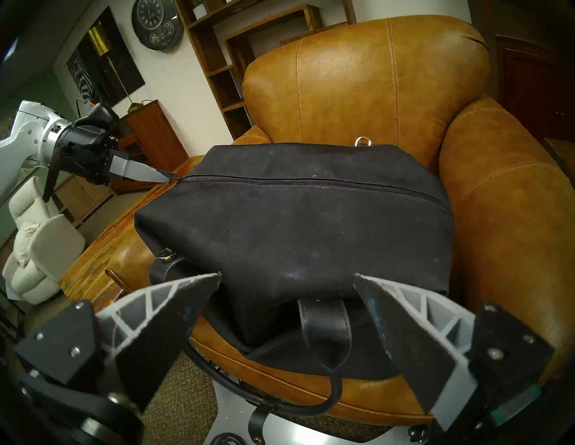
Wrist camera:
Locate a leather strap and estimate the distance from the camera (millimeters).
[323, 320], 148 millimetres
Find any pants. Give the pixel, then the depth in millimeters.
I'd need a view that shows the pants, and this one doesn't.
